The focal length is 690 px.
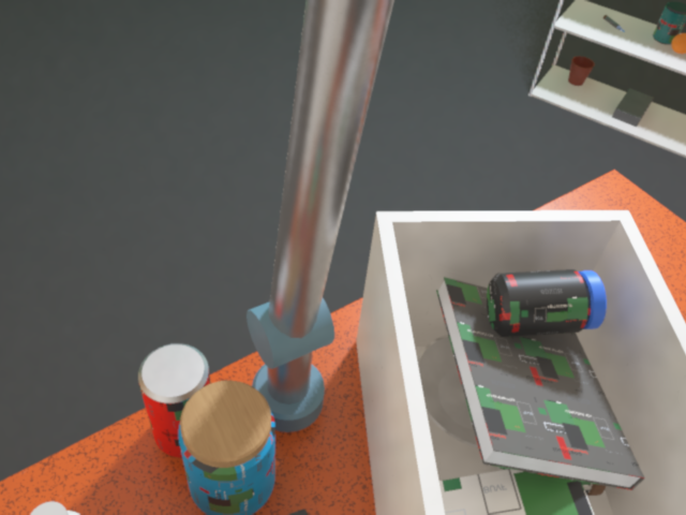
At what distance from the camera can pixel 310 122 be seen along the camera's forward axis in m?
0.41

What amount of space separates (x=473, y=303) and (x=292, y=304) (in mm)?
211

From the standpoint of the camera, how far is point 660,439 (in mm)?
627

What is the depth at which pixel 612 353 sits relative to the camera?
0.71 m

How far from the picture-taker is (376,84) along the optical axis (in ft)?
7.82

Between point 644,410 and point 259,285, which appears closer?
point 644,410

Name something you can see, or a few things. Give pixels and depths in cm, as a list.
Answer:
- can [170,390]: 63.6 cm
- book [534,398]: 62.0 cm
- jar [228,449]: 59.2 cm

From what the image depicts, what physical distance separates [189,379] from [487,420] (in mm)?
276

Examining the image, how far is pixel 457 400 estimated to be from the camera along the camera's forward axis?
28.85 inches

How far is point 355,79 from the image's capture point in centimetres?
38.5

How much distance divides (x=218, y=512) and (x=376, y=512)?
15.9 cm

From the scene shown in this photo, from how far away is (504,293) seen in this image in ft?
2.10

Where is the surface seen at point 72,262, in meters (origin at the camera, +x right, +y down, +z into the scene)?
(-0.695, 0.012, 1.752)

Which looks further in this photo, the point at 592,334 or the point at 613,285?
the point at 592,334

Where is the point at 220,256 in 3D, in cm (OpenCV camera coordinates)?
(-32.4, -0.1, 180.3)

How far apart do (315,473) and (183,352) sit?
0.19m

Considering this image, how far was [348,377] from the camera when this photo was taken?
2.633 ft

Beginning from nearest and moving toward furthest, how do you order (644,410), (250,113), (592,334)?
(644,410) → (592,334) → (250,113)
